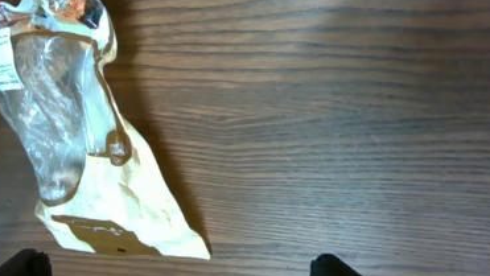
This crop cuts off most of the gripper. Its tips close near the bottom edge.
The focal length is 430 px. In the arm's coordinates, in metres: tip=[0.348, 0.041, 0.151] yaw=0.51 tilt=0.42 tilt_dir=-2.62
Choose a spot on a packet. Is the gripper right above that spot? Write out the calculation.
Packet: at (37, 46)
Going straight down, the gripper lands at: (312, 69)
Error right in the image ≈ -0.159 m
Error up in the image ≈ 0.001 m
Image right, in the arm's axes = (cos(yaw), sin(yaw)) = (cos(0.51), sin(0.51)) = (0.873, 0.488)
Image up, in the arm's axes = (-sin(yaw), cos(yaw)) = (-0.488, 0.873)
Move = error right · image right + error up · image up = -0.159 · (0.873, 0.488) + 0.001 · (-0.488, 0.873) = (-0.139, -0.077) m
Target = tip + move = (0.348, 0.041) + (-0.139, -0.077) = (0.209, -0.036) m
Distance to move = √((-0.139)² + (-0.077)²) = 0.159 m
Lined up (within 0.02 m)? 0.159 ≥ 0.02, so no
